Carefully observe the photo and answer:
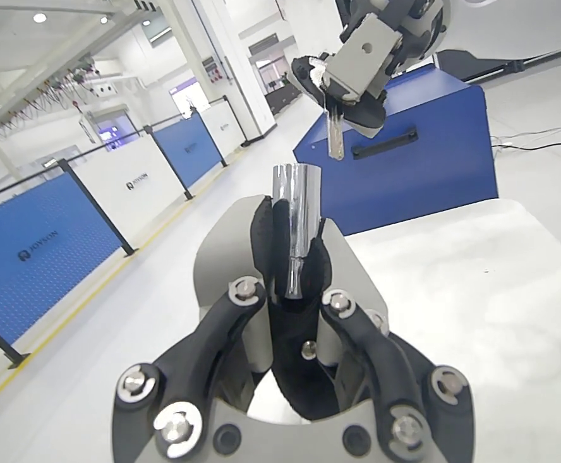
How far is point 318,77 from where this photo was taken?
0.491 feet

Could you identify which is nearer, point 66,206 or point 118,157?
point 66,206

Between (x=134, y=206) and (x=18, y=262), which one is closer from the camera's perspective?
(x=18, y=262)

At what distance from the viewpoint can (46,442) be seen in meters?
1.447

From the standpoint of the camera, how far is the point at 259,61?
6.729 metres

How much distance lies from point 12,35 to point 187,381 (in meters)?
6.370

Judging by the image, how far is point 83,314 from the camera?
2623 millimetres

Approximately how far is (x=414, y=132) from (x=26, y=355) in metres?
3.126

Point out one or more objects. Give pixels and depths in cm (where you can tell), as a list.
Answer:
- key (336, 138)
- chrome cylinder (297, 191): 11.7 cm

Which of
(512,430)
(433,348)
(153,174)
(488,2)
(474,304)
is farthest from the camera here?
(153,174)

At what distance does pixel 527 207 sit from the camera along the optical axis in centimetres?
139.1

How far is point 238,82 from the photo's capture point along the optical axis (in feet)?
18.148

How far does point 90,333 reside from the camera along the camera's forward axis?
7.473 feet

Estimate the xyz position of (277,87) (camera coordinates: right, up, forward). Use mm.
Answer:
(-71, 3484, 7225)

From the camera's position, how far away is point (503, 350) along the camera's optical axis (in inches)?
13.02

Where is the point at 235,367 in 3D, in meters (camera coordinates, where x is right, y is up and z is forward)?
(-0.012, -0.038, 0.084)

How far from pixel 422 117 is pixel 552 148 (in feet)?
5.941
